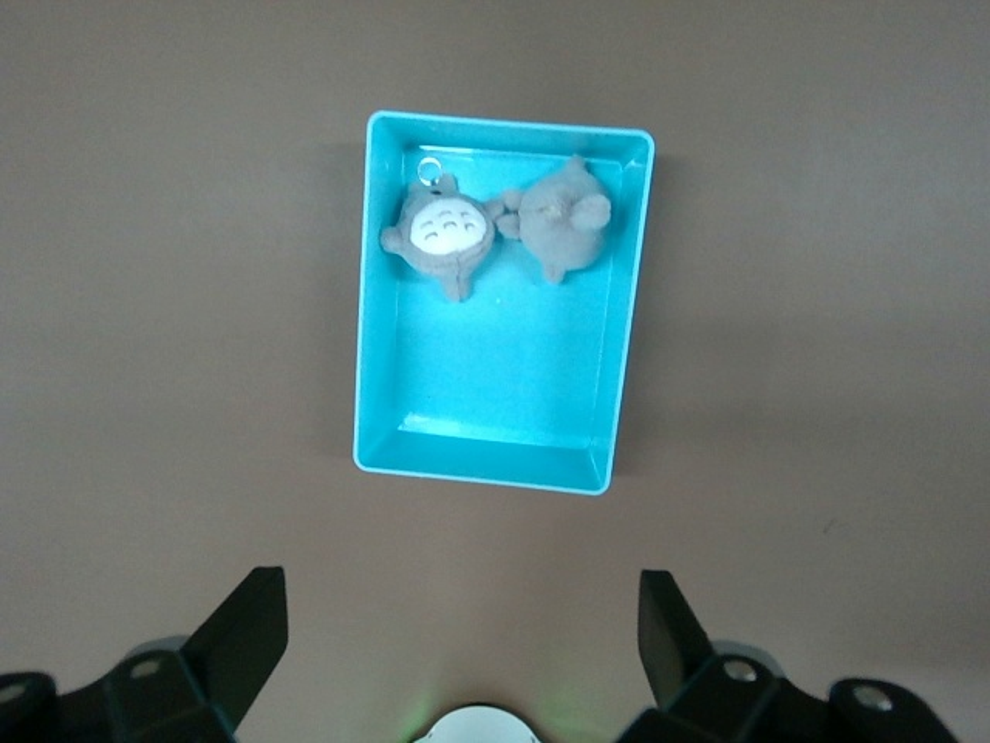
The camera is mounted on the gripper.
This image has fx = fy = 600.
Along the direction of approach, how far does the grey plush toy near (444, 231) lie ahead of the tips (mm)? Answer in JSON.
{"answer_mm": 398}
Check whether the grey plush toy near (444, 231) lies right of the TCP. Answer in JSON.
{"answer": false}
